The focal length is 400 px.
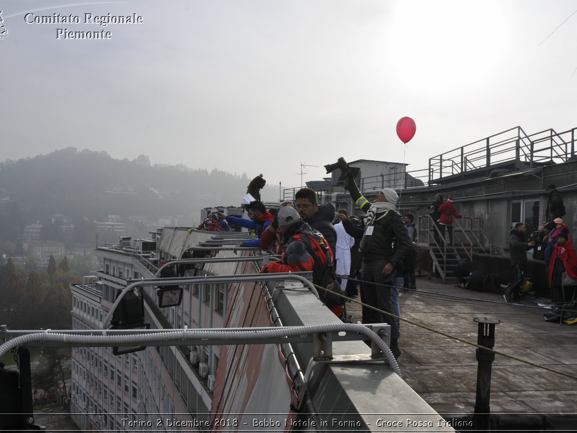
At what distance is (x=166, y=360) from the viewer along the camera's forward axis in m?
11.8

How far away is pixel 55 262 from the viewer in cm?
7704

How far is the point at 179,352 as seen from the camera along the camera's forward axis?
963 cm

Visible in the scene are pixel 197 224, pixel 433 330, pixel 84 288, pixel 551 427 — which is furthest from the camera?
pixel 197 224

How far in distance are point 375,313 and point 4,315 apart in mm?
40825

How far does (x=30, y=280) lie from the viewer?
42.7 meters

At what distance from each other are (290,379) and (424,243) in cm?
1639

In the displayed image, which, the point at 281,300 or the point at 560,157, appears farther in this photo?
the point at 560,157

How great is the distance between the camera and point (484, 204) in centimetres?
1649

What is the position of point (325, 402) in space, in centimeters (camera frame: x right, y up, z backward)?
(14, -67, -144)

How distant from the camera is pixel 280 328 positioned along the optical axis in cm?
165

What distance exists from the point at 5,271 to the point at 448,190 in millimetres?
48593

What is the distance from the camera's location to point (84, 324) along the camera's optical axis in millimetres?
37409

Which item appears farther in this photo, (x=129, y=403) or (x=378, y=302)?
(x=129, y=403)

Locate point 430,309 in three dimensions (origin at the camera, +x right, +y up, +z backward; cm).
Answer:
(307, -201, -854)

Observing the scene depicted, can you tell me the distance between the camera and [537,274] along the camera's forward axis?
34.8 ft

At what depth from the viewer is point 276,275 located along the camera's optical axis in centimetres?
301

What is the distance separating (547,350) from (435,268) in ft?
30.5

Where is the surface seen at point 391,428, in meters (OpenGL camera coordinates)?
(0.30, -0.62, -1.15)

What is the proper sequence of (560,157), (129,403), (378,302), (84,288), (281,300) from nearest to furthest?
(281,300)
(378,302)
(560,157)
(129,403)
(84,288)

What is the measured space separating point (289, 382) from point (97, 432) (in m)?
25.9

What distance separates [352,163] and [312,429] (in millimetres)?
36353
